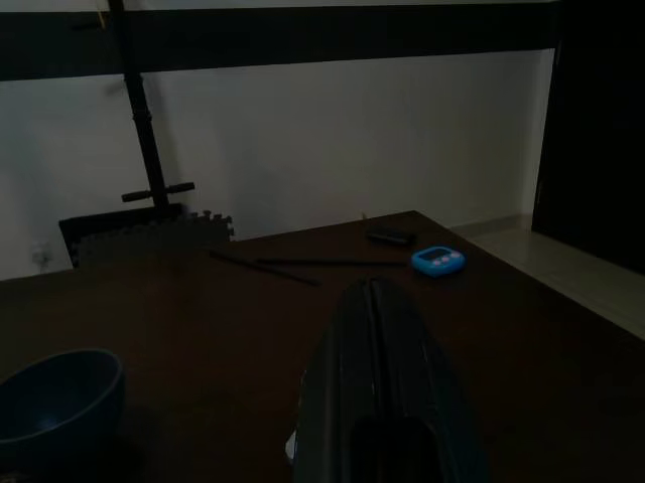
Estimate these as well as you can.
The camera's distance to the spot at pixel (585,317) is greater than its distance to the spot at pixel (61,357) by 9.8 cm.
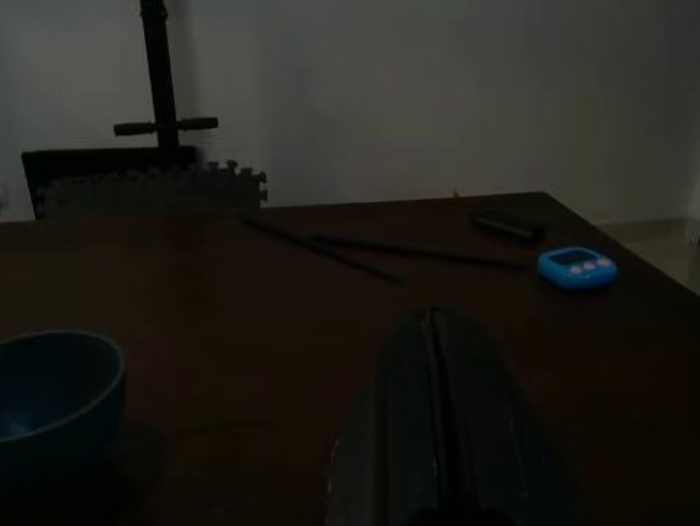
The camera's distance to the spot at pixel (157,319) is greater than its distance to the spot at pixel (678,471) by 15.3 cm.
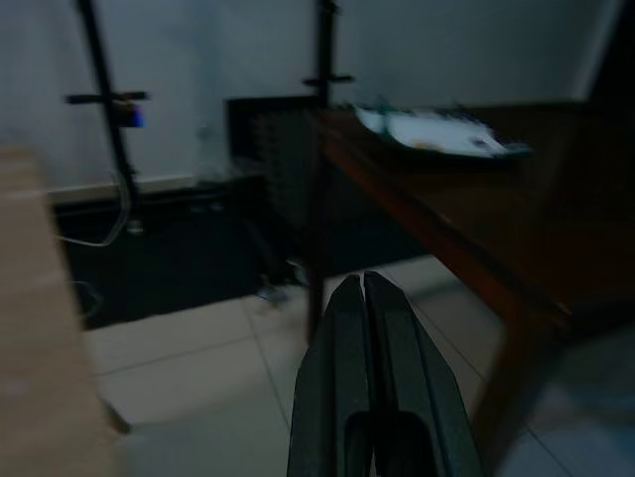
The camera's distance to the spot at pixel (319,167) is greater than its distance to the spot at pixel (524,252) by 43.7 cm.
